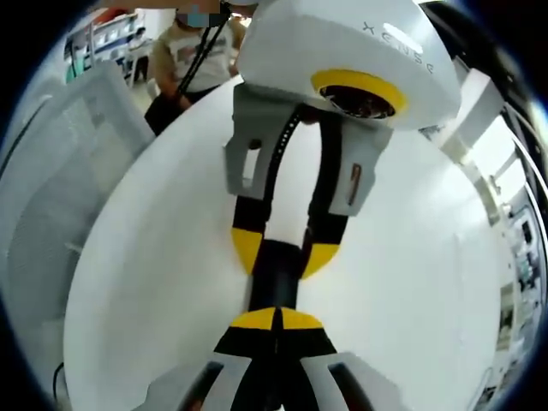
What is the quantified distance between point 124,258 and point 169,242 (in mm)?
54

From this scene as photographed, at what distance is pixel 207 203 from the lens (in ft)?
0.57

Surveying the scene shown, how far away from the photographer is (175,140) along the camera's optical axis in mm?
206

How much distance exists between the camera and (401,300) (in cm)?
16.2

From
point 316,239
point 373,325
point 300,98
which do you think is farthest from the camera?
point 373,325

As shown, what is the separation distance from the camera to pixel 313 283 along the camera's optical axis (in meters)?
0.16

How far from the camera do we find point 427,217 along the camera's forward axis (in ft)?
0.78

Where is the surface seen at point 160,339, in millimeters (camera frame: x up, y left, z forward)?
(-103, 98, 107)

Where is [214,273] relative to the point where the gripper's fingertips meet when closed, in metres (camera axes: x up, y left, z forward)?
(0.009, 0.063, 0.018)

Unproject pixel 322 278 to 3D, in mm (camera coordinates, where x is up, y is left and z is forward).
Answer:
(-55, -45, 160)

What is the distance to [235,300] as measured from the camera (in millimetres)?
138

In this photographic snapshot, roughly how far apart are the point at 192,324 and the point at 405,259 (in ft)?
0.83

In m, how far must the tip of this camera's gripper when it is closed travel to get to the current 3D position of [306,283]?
0.03

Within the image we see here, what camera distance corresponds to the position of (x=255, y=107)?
0.258 ft

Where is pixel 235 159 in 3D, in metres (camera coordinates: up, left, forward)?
(0.033, 0.022, 0.094)

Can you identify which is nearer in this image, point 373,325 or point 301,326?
point 301,326

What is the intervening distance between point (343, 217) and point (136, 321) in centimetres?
19.3

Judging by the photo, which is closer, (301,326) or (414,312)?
(301,326)

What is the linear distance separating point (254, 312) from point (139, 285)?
11.4cm

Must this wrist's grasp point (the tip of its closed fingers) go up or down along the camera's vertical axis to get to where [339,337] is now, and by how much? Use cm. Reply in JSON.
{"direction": "down", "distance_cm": 5.5}

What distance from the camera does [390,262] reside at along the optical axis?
0.18 metres

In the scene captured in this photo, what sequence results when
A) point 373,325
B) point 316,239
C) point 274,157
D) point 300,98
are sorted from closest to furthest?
point 300,98 < point 274,157 < point 316,239 < point 373,325

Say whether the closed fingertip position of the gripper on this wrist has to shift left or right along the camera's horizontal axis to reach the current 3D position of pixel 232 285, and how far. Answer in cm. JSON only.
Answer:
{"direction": "left", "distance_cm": 4.7}

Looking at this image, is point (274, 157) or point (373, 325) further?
point (373, 325)

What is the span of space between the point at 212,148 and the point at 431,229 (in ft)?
1.20

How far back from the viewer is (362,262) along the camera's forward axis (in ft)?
0.58

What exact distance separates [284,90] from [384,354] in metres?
0.24
